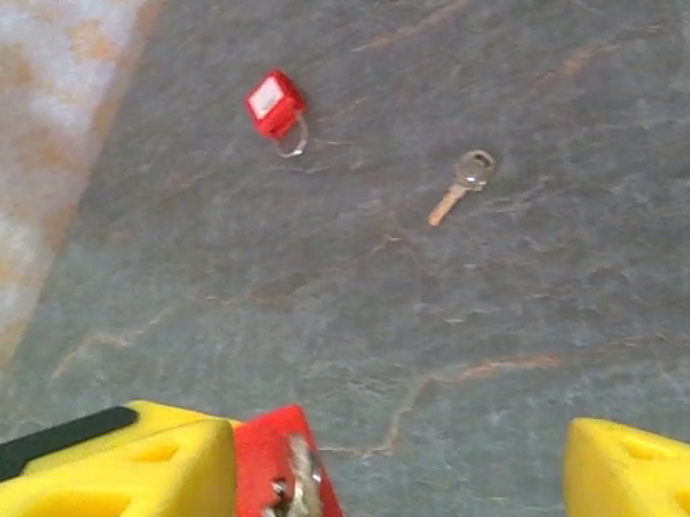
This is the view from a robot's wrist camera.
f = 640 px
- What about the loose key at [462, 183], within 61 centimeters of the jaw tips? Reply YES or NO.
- YES
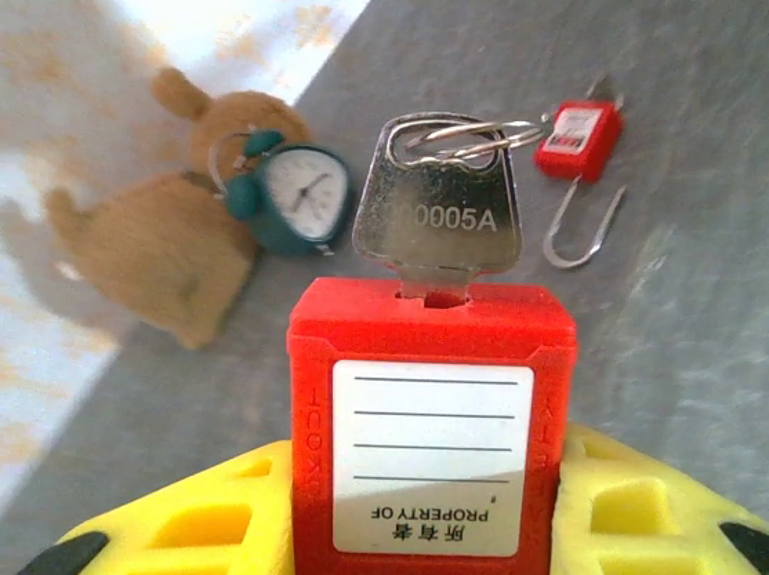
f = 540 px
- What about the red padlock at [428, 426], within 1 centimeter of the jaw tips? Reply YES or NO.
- NO
